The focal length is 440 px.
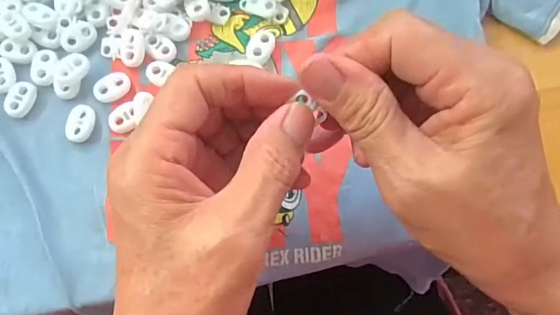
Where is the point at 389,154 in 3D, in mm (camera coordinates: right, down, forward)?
(40, -1, 171)

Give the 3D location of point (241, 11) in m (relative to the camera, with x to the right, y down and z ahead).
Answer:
(-0.025, -0.094, 0.282)

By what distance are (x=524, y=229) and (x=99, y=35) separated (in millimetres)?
243

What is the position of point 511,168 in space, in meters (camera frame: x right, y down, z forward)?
(0.080, 0.004, 0.164)

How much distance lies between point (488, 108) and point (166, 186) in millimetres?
115

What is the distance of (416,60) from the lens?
0.167 meters

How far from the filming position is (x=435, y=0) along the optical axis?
29.0 cm

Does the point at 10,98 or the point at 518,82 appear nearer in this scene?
the point at 518,82

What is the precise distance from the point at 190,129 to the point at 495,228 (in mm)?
117

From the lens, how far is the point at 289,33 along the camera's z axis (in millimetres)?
283

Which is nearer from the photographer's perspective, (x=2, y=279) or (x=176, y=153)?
(x=176, y=153)

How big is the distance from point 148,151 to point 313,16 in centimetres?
17.0

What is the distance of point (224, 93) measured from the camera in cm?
17.5

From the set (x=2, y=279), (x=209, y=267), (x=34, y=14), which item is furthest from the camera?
(x=34, y=14)

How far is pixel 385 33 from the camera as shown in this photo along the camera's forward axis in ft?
0.551

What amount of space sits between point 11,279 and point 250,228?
0.539 ft

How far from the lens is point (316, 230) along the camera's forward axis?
254 mm

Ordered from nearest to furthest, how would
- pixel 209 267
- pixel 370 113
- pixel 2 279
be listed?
1. pixel 209 267
2. pixel 370 113
3. pixel 2 279

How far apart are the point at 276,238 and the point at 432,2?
7.01 inches

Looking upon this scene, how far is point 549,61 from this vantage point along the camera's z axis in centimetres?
30.3

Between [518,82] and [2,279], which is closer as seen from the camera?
[518,82]

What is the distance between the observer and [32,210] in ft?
0.771

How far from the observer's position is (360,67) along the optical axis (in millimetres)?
173
